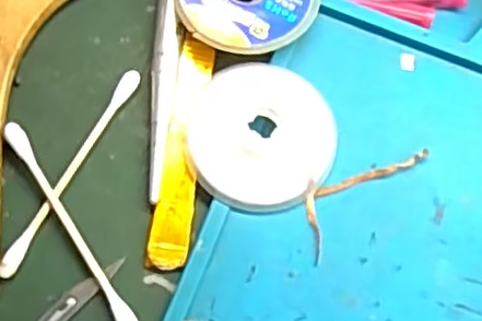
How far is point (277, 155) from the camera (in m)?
0.207
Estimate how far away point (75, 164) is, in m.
0.209
